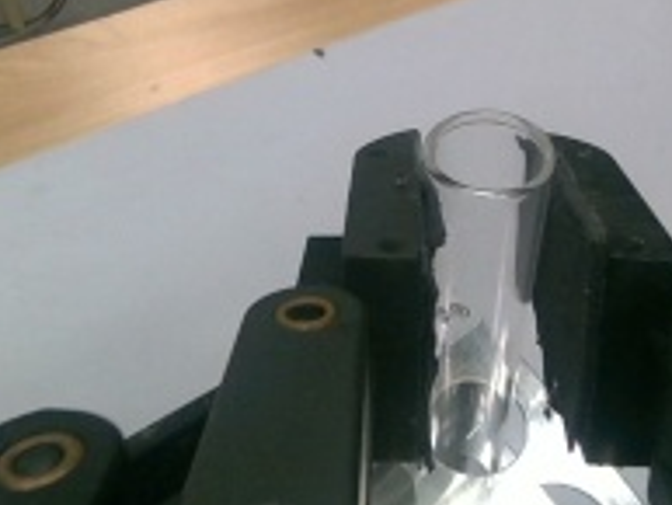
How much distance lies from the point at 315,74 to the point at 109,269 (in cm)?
11.7

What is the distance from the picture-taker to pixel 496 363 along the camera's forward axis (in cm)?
10.0

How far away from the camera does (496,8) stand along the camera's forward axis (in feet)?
1.101

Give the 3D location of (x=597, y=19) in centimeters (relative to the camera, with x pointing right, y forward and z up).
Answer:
(11.9, 32.8, 10.6)

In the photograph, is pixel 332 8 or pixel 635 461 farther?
pixel 332 8

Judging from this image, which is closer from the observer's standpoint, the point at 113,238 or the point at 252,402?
the point at 252,402

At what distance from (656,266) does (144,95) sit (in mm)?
292

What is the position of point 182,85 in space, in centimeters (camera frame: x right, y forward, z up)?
(-6.7, 33.7, 7.4)

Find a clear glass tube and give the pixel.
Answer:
(489, 276)

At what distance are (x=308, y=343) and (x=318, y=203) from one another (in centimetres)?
19.6

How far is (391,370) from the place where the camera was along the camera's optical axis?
0.277ft

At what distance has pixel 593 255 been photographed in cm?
7.8

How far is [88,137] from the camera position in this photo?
11.46 inches

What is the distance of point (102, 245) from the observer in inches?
10.13

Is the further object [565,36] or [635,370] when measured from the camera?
[565,36]

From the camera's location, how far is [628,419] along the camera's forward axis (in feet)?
0.275

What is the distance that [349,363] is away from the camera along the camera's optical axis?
0.068m

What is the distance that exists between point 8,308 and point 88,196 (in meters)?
0.048
